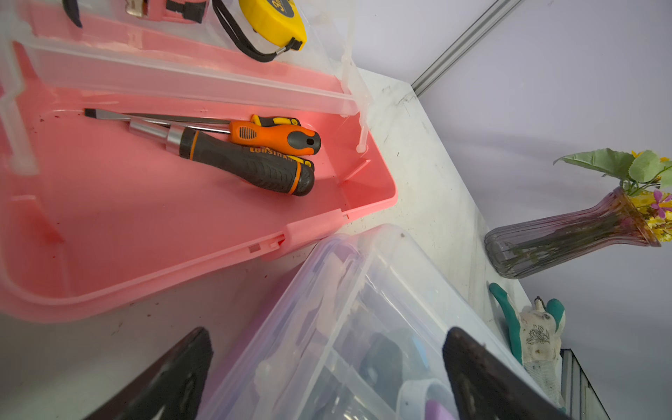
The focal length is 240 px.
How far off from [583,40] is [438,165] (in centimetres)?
34.7

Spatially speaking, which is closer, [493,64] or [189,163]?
[189,163]

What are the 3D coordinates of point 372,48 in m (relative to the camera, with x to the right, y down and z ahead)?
(0.083, -0.301, 0.475)

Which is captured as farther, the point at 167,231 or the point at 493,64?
the point at 493,64

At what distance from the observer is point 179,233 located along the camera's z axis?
0.575 ft

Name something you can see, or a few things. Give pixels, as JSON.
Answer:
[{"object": "purple toolbox", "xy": [363, 308]}]

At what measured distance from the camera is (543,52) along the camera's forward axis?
50.9cm

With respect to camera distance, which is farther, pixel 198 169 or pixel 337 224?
pixel 198 169

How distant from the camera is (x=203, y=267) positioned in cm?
11.8

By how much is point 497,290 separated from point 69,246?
556 millimetres

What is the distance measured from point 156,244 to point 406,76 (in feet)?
2.189

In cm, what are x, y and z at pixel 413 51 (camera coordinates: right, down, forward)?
(19.2, -34.2, 55.1)

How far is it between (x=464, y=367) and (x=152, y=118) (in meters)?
0.252

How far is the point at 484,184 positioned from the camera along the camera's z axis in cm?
62.9

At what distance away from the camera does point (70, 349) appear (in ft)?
0.413

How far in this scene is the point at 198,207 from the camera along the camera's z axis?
0.191 m

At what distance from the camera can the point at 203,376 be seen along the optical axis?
0.090 m

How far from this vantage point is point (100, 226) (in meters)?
0.151
